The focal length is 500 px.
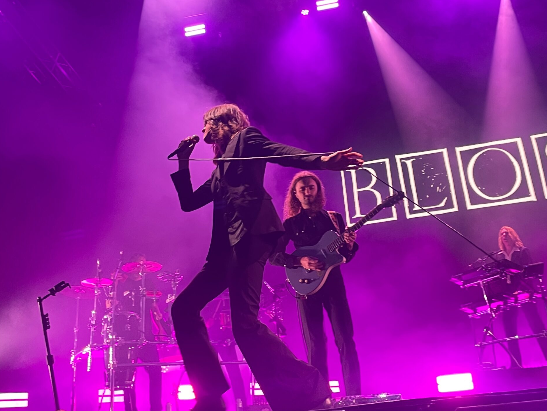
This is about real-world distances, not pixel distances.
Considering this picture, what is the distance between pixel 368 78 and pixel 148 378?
262 inches

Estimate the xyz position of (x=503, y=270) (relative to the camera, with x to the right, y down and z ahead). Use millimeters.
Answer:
(2626, 738, 5694)

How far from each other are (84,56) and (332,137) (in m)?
4.62

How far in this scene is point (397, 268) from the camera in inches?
336

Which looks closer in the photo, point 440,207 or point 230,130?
point 230,130

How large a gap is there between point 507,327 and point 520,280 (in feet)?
3.40

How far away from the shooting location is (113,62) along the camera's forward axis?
8911mm

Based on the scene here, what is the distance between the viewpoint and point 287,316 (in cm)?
872

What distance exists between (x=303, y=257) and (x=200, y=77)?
21.6 ft

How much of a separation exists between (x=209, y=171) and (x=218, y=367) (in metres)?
6.96

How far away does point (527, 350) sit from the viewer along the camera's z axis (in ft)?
25.3

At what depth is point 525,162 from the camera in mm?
8507

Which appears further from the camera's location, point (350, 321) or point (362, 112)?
point (362, 112)

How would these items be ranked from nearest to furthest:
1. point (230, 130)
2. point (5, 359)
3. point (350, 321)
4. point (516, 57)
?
point (230, 130) → point (350, 321) → point (5, 359) → point (516, 57)

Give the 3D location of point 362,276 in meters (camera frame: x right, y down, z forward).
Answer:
(1.55, 1.23, 8.63)

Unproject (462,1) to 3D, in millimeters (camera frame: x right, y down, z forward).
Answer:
(3374, -3645, 9026)

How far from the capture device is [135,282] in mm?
6997

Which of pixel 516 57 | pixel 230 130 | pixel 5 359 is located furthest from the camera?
pixel 516 57

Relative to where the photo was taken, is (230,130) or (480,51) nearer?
(230,130)

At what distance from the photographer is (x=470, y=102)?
361 inches

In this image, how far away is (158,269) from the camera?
22.2ft

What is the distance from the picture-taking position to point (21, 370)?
7637 millimetres

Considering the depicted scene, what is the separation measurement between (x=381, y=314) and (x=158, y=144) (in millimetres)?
5008
